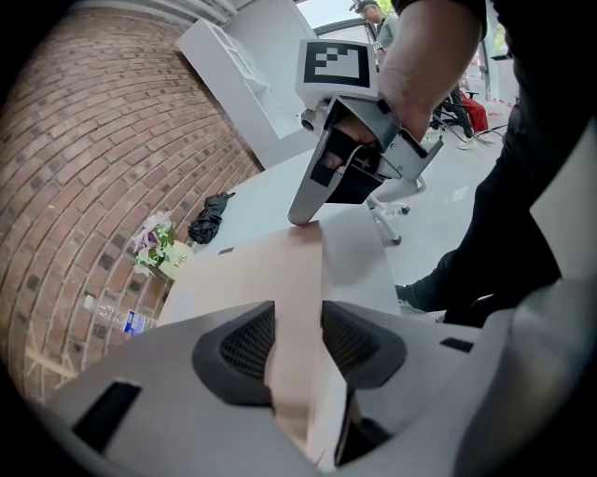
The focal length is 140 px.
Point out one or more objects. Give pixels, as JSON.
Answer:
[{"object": "folder", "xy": [251, 271]}]

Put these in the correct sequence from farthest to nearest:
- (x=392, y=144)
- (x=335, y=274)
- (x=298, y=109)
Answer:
(x=298, y=109) > (x=335, y=274) > (x=392, y=144)

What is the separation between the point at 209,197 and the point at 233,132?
2.728 ft

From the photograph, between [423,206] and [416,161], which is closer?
[416,161]

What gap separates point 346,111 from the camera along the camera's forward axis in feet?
0.285

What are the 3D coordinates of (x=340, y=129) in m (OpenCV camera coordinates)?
(0.035, -0.087, 0.099)

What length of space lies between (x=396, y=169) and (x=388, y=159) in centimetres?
1.3

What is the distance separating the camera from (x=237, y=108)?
756mm

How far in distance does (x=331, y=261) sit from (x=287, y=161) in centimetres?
50.1

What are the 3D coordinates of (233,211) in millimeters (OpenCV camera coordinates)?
(-228, -84, 472)

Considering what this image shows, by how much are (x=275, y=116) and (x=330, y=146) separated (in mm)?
1677

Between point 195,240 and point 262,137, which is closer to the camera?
point 195,240

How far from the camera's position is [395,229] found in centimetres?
85.6

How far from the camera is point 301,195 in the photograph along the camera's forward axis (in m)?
0.138

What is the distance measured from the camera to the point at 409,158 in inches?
4.03

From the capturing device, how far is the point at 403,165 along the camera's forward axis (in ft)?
0.352

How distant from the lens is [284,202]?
35.5 centimetres

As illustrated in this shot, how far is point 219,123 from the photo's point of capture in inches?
31.33
